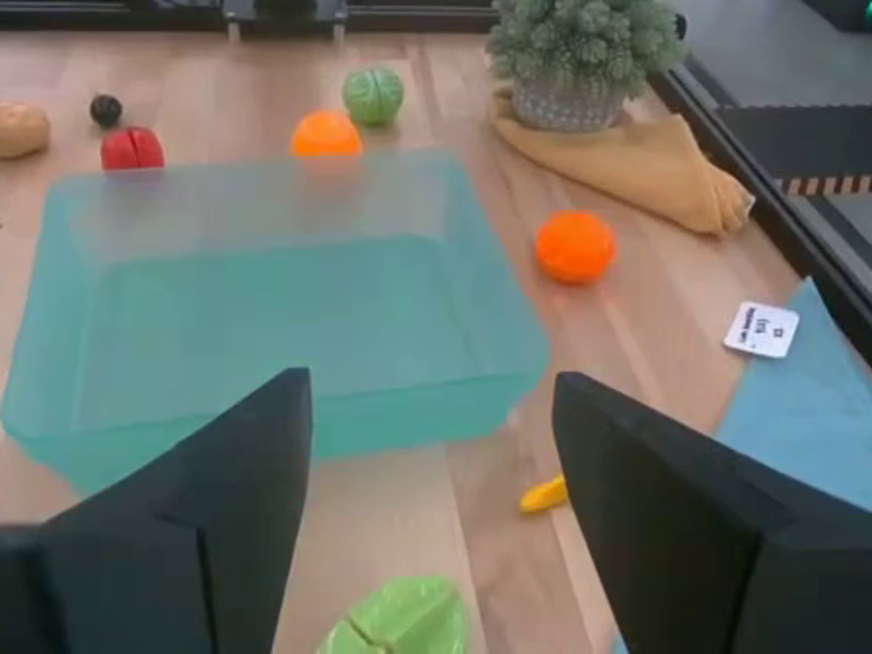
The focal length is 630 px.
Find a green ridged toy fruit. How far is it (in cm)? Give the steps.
Pixel: (374, 86)
Edges: (343, 97), (401, 97)
Apparent size = 401 − 343 = 58 px
Actual size ≈ 4.9 cm
Distance from the camera = focal length × actual size ÷ apparent size = 630 × 4.9 ÷ 58 = 53.2 cm
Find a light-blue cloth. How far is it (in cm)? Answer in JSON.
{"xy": [812, 421], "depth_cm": 37.2}
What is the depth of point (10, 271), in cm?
41.3
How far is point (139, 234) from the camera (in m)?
0.410
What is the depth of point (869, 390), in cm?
39.1
